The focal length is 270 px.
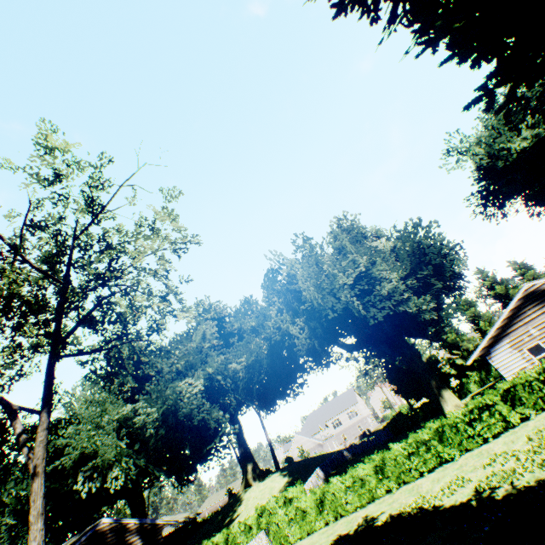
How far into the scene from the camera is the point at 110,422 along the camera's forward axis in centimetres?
2902

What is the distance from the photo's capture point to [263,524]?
60.6 ft

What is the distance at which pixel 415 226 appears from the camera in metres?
27.0

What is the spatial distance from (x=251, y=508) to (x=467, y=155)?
46.1 m

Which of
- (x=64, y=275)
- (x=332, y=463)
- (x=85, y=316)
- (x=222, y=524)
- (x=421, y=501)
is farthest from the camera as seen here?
(x=222, y=524)

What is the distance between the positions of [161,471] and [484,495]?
29.8 m

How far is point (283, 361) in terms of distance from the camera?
40906 millimetres

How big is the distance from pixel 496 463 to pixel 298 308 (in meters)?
22.8

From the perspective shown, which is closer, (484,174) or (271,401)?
(484,174)

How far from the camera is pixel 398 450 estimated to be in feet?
54.4

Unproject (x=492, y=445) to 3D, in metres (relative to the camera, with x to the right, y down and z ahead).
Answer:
(11.33, 8.92, 14.02)

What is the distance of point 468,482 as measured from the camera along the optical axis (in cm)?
1151

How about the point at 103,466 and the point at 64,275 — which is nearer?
the point at 64,275

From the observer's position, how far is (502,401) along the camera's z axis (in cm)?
1574

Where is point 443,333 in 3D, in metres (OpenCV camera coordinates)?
(21.56, 7.69, 34.41)

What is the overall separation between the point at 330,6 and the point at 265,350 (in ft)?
122

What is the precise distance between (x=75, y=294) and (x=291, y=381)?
38137mm

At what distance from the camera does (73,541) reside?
18188 millimetres

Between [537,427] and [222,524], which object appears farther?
[222,524]

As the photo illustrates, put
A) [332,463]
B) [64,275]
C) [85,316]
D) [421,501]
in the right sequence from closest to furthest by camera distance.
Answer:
1. [421,501]
2. [64,275]
3. [85,316]
4. [332,463]

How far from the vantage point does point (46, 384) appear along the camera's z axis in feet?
43.4

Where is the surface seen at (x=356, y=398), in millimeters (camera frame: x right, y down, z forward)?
(22759, 34081, 73938)

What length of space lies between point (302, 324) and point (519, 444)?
19.4m
